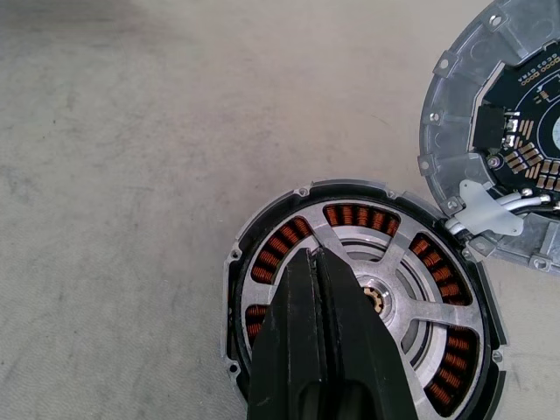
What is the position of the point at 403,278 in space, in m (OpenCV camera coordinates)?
(0.040, 0.022, 0.105)

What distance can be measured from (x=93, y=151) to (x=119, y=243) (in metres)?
0.05

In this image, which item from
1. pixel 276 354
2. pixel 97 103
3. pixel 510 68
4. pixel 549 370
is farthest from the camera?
pixel 97 103

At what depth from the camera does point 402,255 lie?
0.343 ft

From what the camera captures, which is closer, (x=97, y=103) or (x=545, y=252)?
(x=545, y=252)

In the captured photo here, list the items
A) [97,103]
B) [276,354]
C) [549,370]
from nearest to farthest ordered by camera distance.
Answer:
[276,354]
[549,370]
[97,103]

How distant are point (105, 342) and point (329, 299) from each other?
0.08m

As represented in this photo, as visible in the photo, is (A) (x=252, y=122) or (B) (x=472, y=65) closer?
(B) (x=472, y=65)

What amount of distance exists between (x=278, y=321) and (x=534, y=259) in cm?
8.4

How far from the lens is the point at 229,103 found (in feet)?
0.56

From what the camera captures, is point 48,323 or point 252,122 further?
point 252,122

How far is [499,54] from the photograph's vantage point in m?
0.10

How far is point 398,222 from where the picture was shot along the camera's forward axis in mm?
108

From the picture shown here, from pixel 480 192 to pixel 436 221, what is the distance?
0.054ft

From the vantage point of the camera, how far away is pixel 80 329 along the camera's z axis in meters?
0.11

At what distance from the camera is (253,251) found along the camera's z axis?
10.3cm

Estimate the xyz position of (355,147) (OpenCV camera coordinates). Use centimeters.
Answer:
(4.1, -3.0, 17.2)

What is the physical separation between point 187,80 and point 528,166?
0.15m

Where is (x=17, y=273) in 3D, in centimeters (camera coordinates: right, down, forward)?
(-9.0, 2.4, 11.7)

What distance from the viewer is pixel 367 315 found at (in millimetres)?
71

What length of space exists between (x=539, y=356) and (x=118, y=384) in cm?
15.1

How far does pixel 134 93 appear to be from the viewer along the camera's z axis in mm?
164

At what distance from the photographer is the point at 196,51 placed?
0.19m
